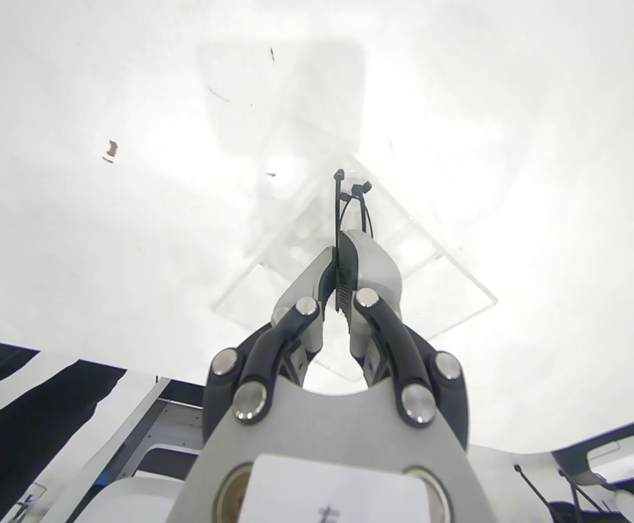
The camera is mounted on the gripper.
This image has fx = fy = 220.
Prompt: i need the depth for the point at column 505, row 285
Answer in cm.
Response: 14.8cm.

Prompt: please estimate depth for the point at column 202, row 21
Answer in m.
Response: I'd estimate 0.083m.

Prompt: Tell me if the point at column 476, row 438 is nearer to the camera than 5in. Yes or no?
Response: No.

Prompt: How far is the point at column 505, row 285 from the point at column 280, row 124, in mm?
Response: 168mm

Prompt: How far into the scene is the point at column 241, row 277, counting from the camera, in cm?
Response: Close to 14.5cm.

